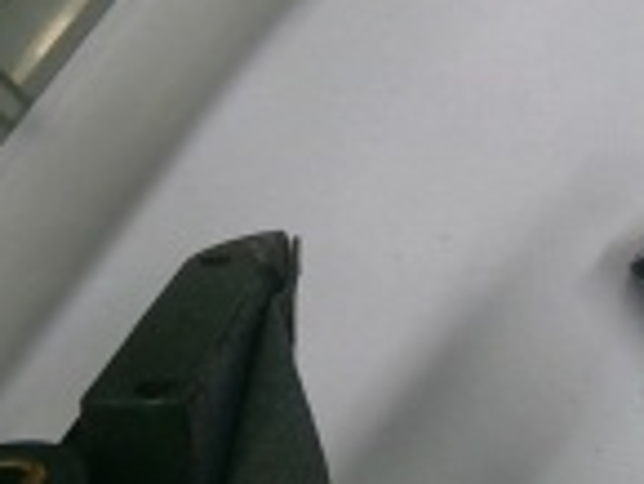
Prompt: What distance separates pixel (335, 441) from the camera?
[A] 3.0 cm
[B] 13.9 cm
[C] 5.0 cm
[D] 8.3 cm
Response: [B]

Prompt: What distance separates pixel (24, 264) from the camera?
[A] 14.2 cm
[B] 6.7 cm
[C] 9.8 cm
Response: [A]

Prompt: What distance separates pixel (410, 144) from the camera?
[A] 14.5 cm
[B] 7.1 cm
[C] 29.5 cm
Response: [A]

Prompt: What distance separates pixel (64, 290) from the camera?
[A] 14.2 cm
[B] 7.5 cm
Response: [A]

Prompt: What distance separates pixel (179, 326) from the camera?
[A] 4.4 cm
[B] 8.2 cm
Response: [B]

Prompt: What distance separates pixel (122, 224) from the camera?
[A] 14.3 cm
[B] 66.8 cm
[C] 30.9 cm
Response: [A]

